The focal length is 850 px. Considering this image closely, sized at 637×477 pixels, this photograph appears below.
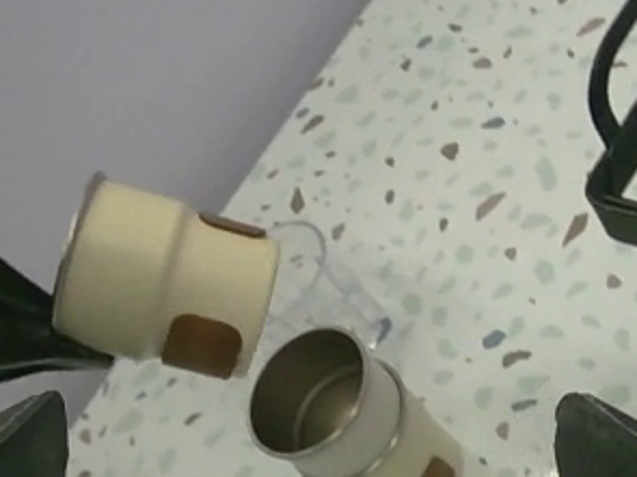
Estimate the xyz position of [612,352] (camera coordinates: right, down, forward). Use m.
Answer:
(0.171, 0.067, 0.489)

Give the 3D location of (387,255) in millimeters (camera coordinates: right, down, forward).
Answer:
(52, 14, 642)

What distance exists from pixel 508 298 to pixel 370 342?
0.335ft

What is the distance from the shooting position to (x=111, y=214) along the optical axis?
1.112 ft

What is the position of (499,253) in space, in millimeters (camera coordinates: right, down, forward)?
(123, 11, 580)

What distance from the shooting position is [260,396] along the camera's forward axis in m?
0.465

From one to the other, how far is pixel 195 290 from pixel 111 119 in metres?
0.452

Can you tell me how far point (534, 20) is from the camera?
697 millimetres

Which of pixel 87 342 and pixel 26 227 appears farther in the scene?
pixel 26 227

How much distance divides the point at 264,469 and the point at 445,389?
146mm

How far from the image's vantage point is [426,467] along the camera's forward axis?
0.464 meters

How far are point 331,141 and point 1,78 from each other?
0.914ft

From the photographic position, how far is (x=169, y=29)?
77.1cm

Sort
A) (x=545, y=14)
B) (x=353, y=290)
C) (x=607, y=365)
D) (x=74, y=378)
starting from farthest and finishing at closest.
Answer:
(x=74, y=378) → (x=545, y=14) → (x=353, y=290) → (x=607, y=365)

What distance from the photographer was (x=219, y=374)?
0.350 meters

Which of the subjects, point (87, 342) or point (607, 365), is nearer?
point (87, 342)

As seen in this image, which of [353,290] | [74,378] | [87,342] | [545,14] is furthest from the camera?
[74,378]

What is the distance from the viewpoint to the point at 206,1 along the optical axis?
30.97 inches

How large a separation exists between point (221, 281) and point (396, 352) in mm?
265

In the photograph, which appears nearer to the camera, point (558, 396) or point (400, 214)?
point (558, 396)

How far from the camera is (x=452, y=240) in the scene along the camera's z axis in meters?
0.613

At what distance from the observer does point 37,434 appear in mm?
132

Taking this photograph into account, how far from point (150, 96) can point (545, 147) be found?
35.5 centimetres
